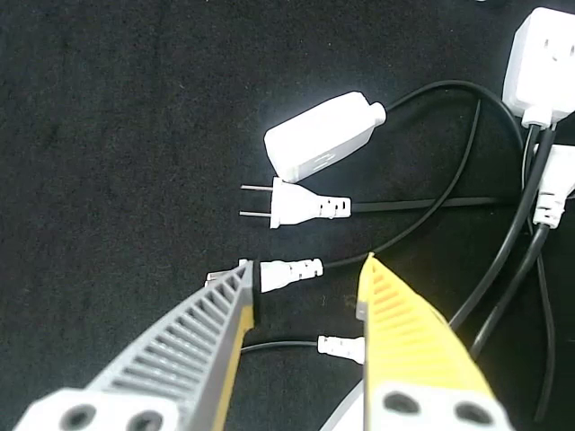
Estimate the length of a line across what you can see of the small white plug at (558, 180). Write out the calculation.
True size ≈ 3.8 cm
Endpoints: (546, 224), (568, 145)
Apparent size = √((568 - 546)² + (224 - 145)²) = 82 px
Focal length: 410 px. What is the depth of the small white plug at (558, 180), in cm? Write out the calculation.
Depth = focal length × true size / apparent size = 410 × 3.8 / 82 = 19.0 cm
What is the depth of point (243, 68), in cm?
21.6
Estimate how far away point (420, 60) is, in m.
0.212
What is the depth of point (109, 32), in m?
0.223
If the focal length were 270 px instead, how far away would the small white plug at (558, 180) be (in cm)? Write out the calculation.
Depth = focal length × true size / apparent size = 270 × 3.8 / 82 = 12.5 cm
